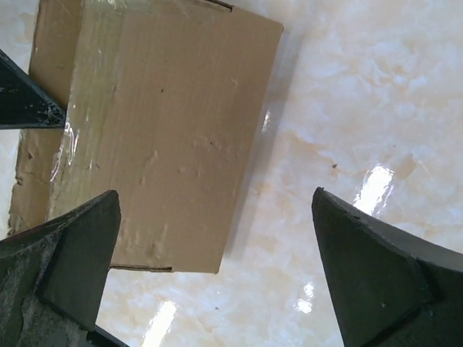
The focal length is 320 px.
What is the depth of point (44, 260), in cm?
8.5
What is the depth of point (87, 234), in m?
0.112
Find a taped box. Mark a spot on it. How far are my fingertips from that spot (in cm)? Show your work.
Where the fingertips would meet: pixel (217, 196), depth ≈ 14.9 cm
Taped box: pixel (159, 65), depth ≈ 20.4 cm
Forward = object depth - fingertip depth = 20.4 - 14.9 = 5.5 cm
Right of the fingertips ≈ -3.9 cm
Down from the fingertips ≈ -7.6 cm
Straight-line distance = sqrt(forward^2 + right^2 + down^2) = sqrt(5.5^2 + (-3.9)^2 + (-7.6)^2) = 10.2 cm
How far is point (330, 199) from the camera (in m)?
0.127
